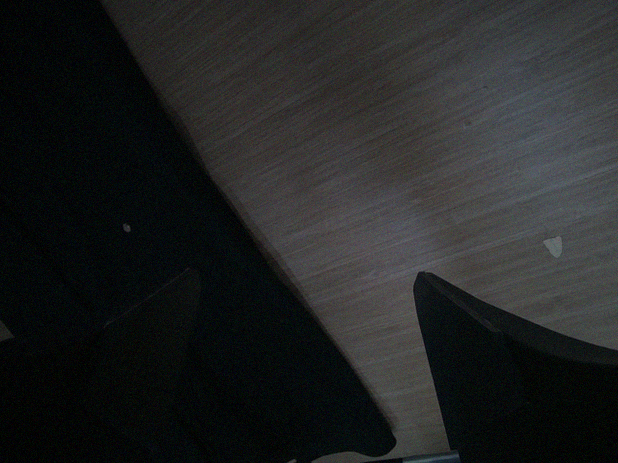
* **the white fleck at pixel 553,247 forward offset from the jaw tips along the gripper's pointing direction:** 53 mm
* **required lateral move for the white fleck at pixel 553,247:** right
